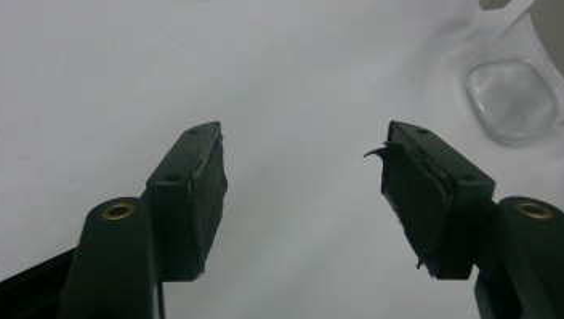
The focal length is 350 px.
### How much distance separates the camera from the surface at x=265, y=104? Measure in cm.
~23.4cm.

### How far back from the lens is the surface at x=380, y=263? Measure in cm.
~20.9cm.

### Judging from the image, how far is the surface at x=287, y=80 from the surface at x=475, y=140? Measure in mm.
~142mm.

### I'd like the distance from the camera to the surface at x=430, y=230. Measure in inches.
~3.3in.

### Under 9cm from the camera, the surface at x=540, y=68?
Nope.

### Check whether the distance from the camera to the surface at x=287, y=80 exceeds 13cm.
Yep.

